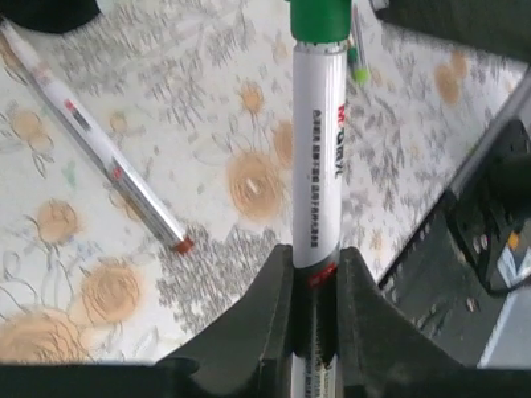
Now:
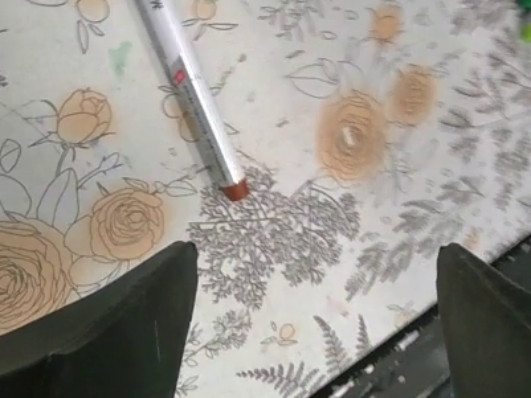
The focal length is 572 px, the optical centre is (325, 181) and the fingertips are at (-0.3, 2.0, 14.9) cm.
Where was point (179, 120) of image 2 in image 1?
[125, 207]
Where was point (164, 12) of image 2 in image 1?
[94, 131]
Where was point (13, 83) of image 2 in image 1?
[0, 211]
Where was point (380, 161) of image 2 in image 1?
[283, 198]
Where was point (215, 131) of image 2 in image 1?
[156, 206]
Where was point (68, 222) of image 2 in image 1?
[67, 303]
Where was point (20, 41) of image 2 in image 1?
out of view
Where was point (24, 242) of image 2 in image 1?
[40, 326]
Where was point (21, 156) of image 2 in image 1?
[20, 262]
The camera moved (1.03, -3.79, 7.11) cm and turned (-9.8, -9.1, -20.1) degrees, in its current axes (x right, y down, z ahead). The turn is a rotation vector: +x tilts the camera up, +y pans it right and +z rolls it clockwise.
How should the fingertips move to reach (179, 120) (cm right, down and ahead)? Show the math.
Match in image 1: (125, 207)
Lens distortion: small
With the camera's turn undone = (125, 207) rotated by (9.8, 9.1, 20.1) degrees = (238, 58)
Shift in y = 58 - 120 = -62 px
Pixels from centre = 58 - 181 = -123 px
Depth = (focal length * move down - pixels from centre * move ahead) / shift = (572 * (-3.79) - (-123) * 7.11) / (-62) = (-2167.88 - (-874.53)) / (-62) = -1293.35 / (-62) = 20.9 cm
Right of the camera = (x - centre x) * depth / focal length = (179 - 325) * 20.9 / 572 = -5.3 cm
Down from the camera = (y - centre y) * depth / focal length = (120 - 181) * 20.9 / 572 = -2.2 cm
From the fingertips = (right, down, depth) - fingertips = (-5.3, -2.2, 20.9) - (-0.3, 2.0, 14.9) = (-5.0, -4.2, 6.0) cm
Would the fingertips close on that exact spot? no
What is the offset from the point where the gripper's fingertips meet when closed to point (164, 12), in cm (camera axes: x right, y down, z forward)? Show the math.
Match in image 1: (94, 131)
Lens distortion: small
With the camera's turn undone = (94, 131) rotated by (9.8, 9.1, 20.1) degrees = (233, -25)
Shift in x = 233 - 164 = 69 px
Pixels from centre = 233 - 325 = -92 px
Depth = (focal length * move right - pixels from centre * move ahead) / shift = (572 * 1.03 - (-92) * 7.11) / 69 = (589.16 - (-654.12)) / 69 = 1243.28 / 69 = 18.0 cm
Right of the camera = (x - centre x) * depth / focal length = (164 - 325) * 18.0 / 572 = -5.1 cm
Down from the camera = (y - centre y) * depth / focal length = (12 - 181) * 18.0 / 572 = -5.3 cm
From the fingertips = (right, down, depth) - fingertips = (-5.1, -5.3, 18.0) - (-0.3, 2.0, 14.9) = (-4.8, -7.3, 3.1) cm
Would the fingertips close on that exact spot? no
